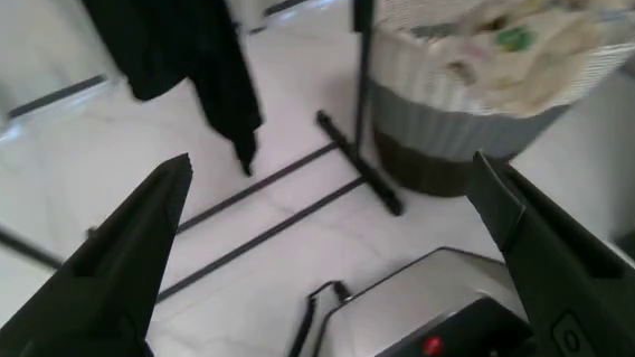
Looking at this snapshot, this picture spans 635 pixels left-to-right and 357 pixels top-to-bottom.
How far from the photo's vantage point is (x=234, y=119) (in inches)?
23.59

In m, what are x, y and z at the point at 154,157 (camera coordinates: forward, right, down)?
(1.077, -0.498, -0.065)

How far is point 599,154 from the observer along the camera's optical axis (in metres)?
1.041

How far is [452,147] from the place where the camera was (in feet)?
2.598

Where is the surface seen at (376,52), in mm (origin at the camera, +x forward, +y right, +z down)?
(710, 114, -247)

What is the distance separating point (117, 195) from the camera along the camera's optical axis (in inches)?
39.68

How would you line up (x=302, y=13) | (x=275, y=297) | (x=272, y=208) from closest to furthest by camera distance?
(x=275, y=297), (x=272, y=208), (x=302, y=13)

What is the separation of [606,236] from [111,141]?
140.6 centimetres

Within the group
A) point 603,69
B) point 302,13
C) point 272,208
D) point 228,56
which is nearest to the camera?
point 228,56

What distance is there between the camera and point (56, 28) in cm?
107.6

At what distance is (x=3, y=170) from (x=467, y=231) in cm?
137.3

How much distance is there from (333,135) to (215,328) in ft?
1.990

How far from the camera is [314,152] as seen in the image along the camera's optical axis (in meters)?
1.065

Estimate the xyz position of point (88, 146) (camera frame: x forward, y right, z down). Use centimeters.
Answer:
(110.7, -72.9, -10.3)

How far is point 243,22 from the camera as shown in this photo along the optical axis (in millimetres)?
1344

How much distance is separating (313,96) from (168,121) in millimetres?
482

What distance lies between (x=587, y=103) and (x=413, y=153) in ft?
2.274

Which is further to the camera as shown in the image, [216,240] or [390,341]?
[216,240]

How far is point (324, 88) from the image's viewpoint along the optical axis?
120.8cm

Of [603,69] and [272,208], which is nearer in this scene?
[603,69]

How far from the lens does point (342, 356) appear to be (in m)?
0.549

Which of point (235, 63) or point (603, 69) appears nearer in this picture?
point (235, 63)

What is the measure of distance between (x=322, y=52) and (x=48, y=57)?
36.20 inches
